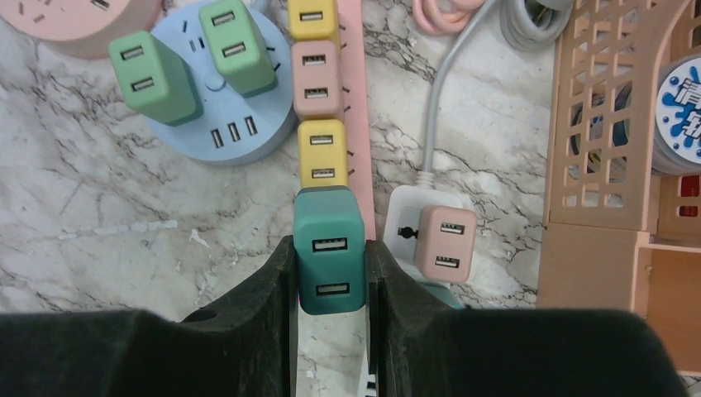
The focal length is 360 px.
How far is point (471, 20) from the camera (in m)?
0.250
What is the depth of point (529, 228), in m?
0.264
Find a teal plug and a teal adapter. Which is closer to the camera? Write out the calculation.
Teal plug: at (154, 76), depth ≈ 18.9 cm
Teal adapter: at (327, 225), depth ≈ 12.7 cm
Comparison: 12.7 < 18.9
Answer: teal adapter
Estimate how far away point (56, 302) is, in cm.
26.4
